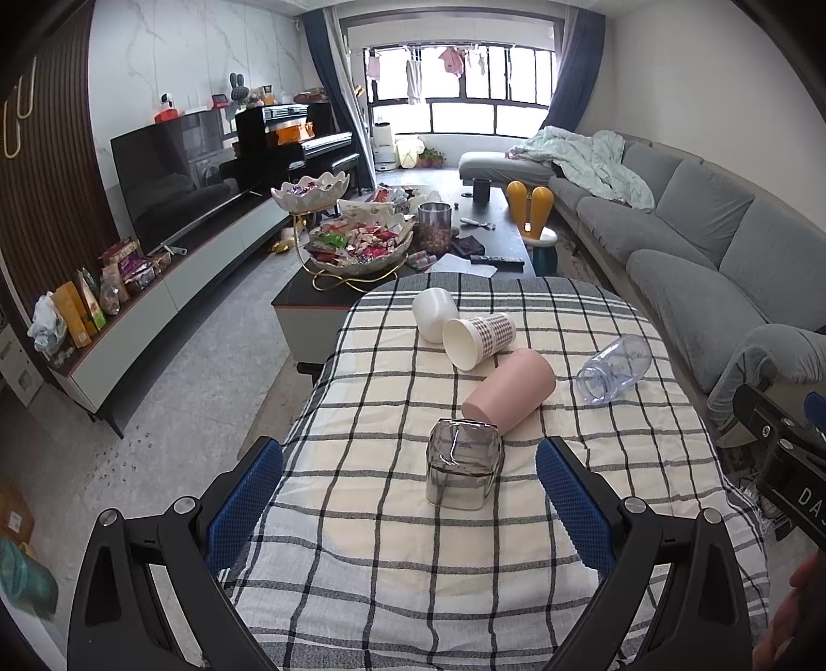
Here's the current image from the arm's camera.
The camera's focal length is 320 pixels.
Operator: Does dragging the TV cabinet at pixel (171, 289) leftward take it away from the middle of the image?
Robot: yes
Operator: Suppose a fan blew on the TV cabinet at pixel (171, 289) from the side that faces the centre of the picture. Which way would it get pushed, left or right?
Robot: left
